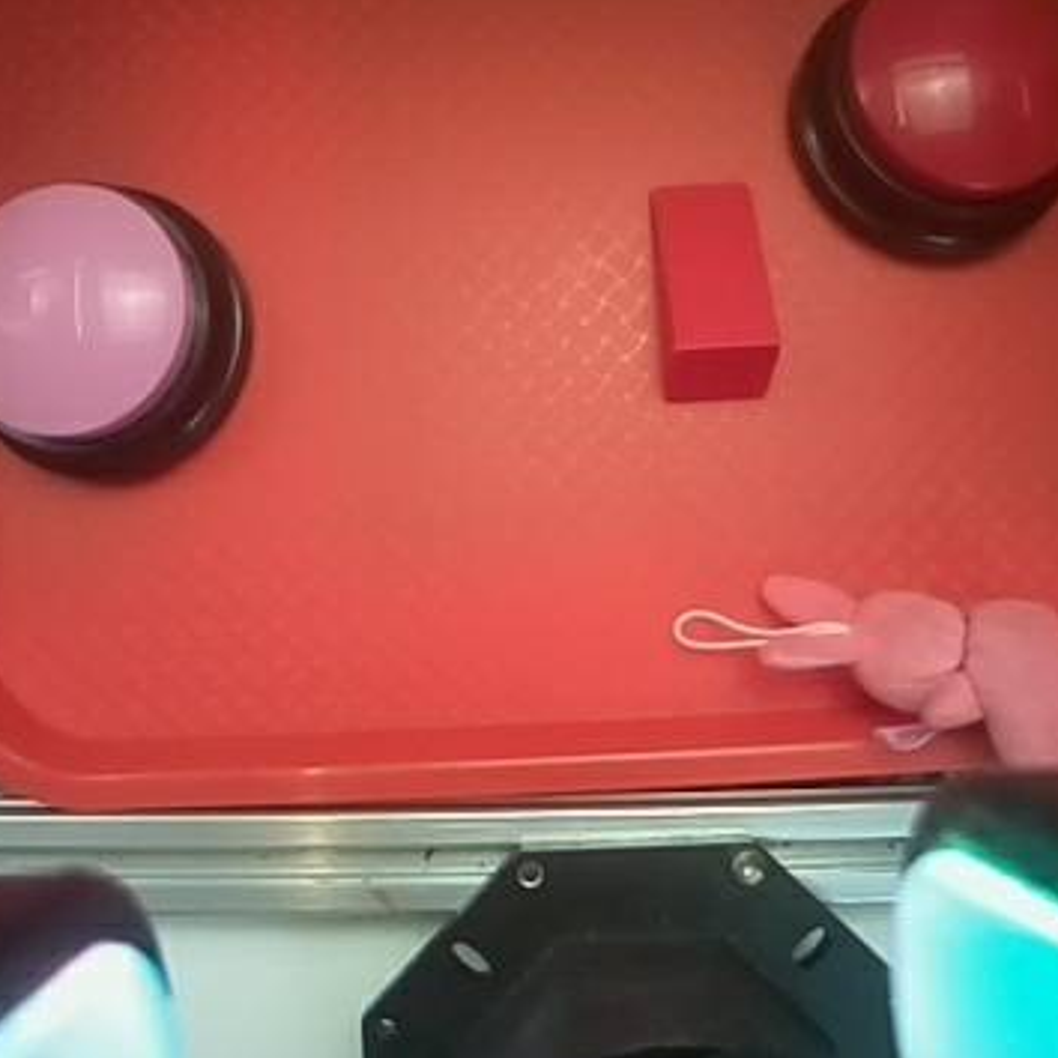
Query: How far away does the pink plush toy sit from the point where this was shot (inches)? No need to be exact.
Result: 10
Query: I'm wondering whether the small red wedge block is less wide than 2in. Write 1 for yes and 0 for no.
Result: 1
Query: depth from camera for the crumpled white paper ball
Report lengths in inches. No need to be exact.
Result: No crumpled white paper ball in this image
Query: Find a red button. Give the pixel, then the depth in inches.
Result: (948, 97), 11in
Query: Give a pixel on the pink button, and its distance along the optical axis in inches.
Result: (85, 321), 10in
